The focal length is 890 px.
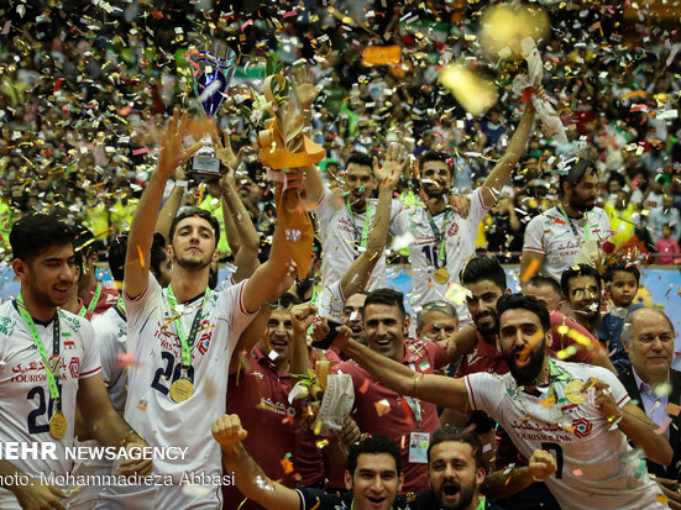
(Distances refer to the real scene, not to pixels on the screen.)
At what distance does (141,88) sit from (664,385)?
7249 mm

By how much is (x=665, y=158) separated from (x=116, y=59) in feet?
22.1

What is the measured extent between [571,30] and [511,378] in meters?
8.26

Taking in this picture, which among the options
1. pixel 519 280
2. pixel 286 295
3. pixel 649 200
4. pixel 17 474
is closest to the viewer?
pixel 17 474

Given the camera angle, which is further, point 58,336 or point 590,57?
point 590,57

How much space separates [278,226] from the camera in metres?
4.02

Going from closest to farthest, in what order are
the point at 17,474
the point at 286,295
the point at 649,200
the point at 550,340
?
1. the point at 17,474
2. the point at 550,340
3. the point at 286,295
4. the point at 649,200

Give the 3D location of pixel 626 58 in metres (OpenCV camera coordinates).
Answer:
(3.67, -2.53, 11.39)

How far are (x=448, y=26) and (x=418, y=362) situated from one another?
290 inches

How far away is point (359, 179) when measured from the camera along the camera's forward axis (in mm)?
6934

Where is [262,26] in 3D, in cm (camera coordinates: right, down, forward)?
(-100, -294, 1140)

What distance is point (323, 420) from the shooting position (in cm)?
470

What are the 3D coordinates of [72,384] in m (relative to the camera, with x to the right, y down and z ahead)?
(-1.23, 0.59, 4.06)

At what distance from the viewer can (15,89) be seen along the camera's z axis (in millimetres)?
10677

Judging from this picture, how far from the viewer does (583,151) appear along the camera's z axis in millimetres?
9299

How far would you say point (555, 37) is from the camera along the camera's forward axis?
37.6 feet

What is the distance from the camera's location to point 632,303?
6.67m

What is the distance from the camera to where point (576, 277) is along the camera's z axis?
632cm

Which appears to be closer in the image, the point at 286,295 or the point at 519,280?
the point at 286,295

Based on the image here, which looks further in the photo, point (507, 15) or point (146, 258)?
point (507, 15)

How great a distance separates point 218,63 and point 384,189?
1.65 meters

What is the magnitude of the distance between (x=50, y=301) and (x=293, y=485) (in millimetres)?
1707

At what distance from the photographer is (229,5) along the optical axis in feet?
37.6
